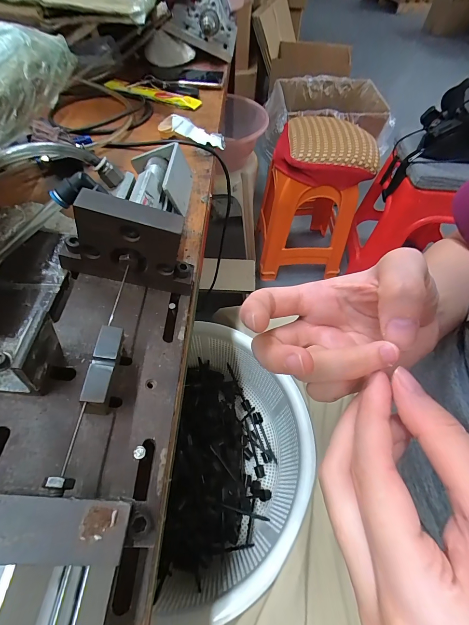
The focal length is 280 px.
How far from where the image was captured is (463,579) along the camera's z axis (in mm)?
84

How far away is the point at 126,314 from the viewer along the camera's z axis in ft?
0.754

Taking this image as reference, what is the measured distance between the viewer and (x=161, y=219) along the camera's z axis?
199mm

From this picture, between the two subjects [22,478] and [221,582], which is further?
[221,582]

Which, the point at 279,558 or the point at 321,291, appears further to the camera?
the point at 279,558

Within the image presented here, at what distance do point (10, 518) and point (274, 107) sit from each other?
1.439 metres

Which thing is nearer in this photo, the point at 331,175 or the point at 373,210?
the point at 331,175

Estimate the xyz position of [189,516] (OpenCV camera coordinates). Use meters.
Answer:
(-0.057, 0.257, 0.359)

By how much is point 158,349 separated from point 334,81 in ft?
5.405

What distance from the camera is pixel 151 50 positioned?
580 mm

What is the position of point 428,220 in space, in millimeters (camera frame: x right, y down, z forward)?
(614, -290, 898)

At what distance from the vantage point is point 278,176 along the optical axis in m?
0.942

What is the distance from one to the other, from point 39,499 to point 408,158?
1098 mm

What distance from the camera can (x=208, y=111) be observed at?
51.5 cm

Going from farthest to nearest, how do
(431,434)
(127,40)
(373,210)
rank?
(373,210)
(127,40)
(431,434)

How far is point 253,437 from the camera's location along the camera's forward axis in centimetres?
46.3

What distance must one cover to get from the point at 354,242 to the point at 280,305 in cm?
108.2

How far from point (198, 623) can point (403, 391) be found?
32.8 centimetres

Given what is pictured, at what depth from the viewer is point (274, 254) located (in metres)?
1.125

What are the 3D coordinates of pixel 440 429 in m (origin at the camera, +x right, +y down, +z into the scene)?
(0.079, 0.045, 0.109)

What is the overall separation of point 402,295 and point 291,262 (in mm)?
1055

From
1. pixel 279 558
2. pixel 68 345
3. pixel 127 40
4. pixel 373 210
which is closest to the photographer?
pixel 68 345

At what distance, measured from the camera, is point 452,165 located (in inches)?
31.23
